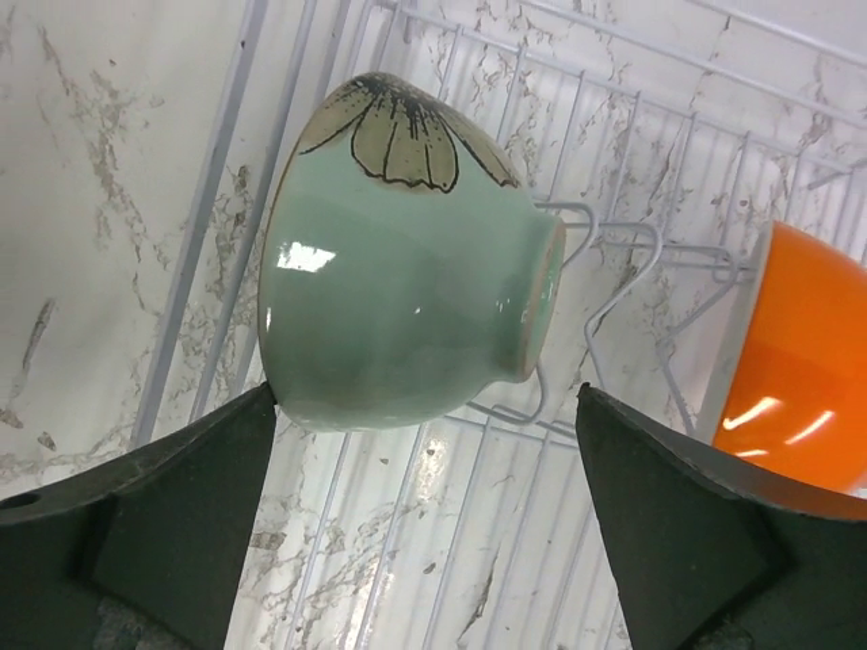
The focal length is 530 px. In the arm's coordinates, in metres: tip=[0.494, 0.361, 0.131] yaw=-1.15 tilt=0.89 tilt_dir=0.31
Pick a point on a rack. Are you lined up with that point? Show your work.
Rack: at (199, 225)
Going straight down, the gripper lands at: (424, 400)
Offset right in the image ≈ -0.092 m
Offset up in the image ≈ 0.071 m
Image right, in the arm's axes = (cos(yaw), sin(yaw)) = (cos(-1.15), sin(-1.15)) = (0.408, -0.913)
Image up, in the arm's axes = (-sin(yaw), cos(yaw)) = (0.913, 0.408)
Move = offset right * image right + offset up * image up = -0.092 * (0.408, -0.913) + 0.071 * (0.913, 0.408) = (0.027, 0.113) m
Goal = tip + move = (0.494, 0.361) + (0.027, 0.113) = (0.521, 0.474) m
Length of the move = sqrt(0.027^2 + 0.113^2) = 0.116 m
Lined up (within 0.02 m)? 0.116 >= 0.02, so no
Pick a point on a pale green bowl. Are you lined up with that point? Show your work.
Pale green bowl: at (407, 257)
Going straight down, the gripper lands at: (424, 400)
Offset right in the image ≈ -0.007 m
Offset up in the image ≈ 0.037 m
Image right, in the arm's axes = (cos(yaw), sin(yaw)) = (cos(-1.15), sin(-1.15)) = (0.408, -0.913)
Image up, in the arm's axes = (-sin(yaw), cos(yaw)) = (0.913, 0.408)
Move = offset right * image right + offset up * image up = -0.007 * (0.408, -0.913) + 0.037 * (0.913, 0.408) = (0.031, 0.021) m
Goal = tip + move = (0.494, 0.361) + (0.031, 0.021) = (0.525, 0.382) m
Length of the move = sqrt(0.031^2 + 0.021^2) = 0.037 m
Lined up (within 0.02 m)? 0.037 >= 0.02, so no
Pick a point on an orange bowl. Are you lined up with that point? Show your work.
Orange bowl: at (799, 393)
Going straight down, the gripper lands at: (424, 400)
Offset right in the image ≈ 0.116 m
Offset up in the image ≈ -0.001 m
Image right, in the arm's axes = (cos(yaw), sin(yaw)) = (cos(-1.15), sin(-1.15)) = (0.408, -0.913)
Image up, in the arm's axes = (-sin(yaw), cos(yaw)) = (0.913, 0.408)
Move = offset right * image right + offset up * image up = 0.116 * (0.408, -0.913) + (-0.001) * (0.913, 0.408) = (0.046, -0.106) m
Goal = tip + move = (0.494, 0.361) + (0.046, -0.106) = (0.540, 0.255) m
Length of the move = sqrt(0.046^2 + (-0.106)^2) = 0.116 m
Lined up (within 0.02 m)? 0.116 >= 0.02, so no
